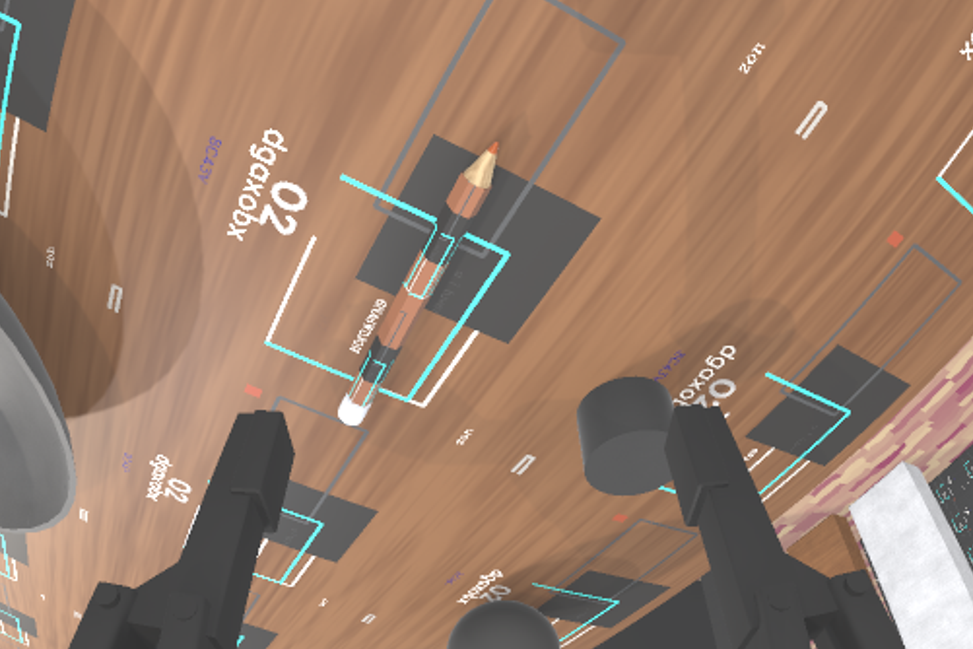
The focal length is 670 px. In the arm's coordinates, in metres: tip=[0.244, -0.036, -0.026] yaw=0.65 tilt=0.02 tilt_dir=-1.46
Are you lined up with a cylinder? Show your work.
Cylinder: at (626, 436)
Spot straight below the gripper: (479, 253)
Offset right in the image ~ 0.045 m
Offset up in the image ~ -0.053 m
Image right, in the arm's axes = (cos(yaw), sin(yaw)) = (cos(0.65), sin(0.65)) = (0.796, 0.605)
Image up, in the arm's axes = (-sin(yaw), cos(yaw)) = (-0.605, 0.796)
Move = offset right * image right + offset up * image up = 0.045 * (0.796, 0.605) + (-0.053) * (-0.605, 0.796) = (0.068, -0.015) m
Goal = tip + move = (0.244, -0.036) + (0.068, -0.015) = (0.312, -0.051) m
Distance to move = sqrt(0.068**2 + (-0.015)**2) = 0.070 m
Lined up (within 0.02 m)? 0.070 >= 0.02, so no
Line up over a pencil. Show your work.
Pencil: at (420, 284)
Spot straight below the gripper: (479, 253)
Offset right in the image ~ -0.017 m
Offset up in the image ~ -0.004 m
Image right, in the arm's axes = (cos(yaw), sin(yaw)) = (cos(0.65), sin(0.65)) = (0.796, 0.605)
Image up, in the arm's axes = (-sin(yaw), cos(yaw)) = (-0.605, 0.796)
Move = offset right * image right + offset up * image up = -0.017 * (0.796, 0.605) + (-0.004) * (-0.605, 0.796) = (-0.011, -0.013) m
Goal = tip + move = (0.244, -0.036) + (-0.011, -0.013) = (0.233, -0.049) m
Distance to move = sqrt((-0.011)**2 + (-0.013)**2) = 0.017 m
Lined up already (within 0.02 m)? 0.017 < 0.02, so yes
